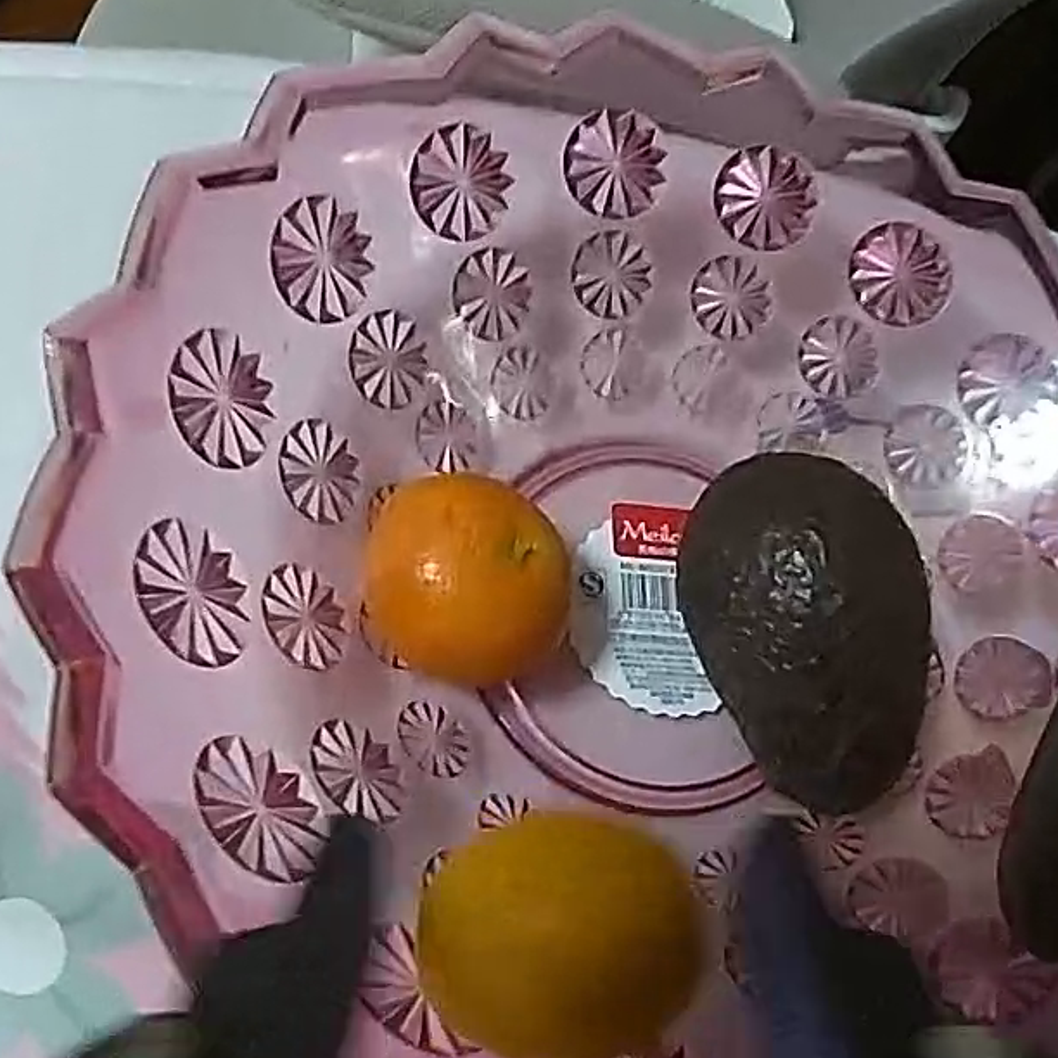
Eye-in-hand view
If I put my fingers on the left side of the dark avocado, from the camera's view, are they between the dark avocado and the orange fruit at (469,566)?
yes
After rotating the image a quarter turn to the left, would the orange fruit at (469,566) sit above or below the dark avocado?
below
